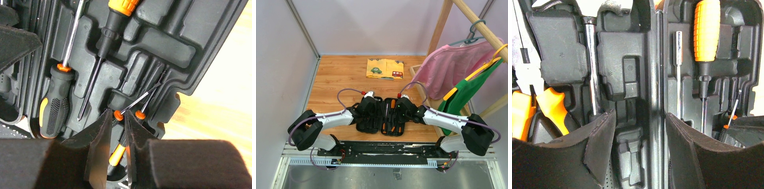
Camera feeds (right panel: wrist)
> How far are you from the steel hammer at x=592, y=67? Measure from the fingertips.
About 0.061 metres
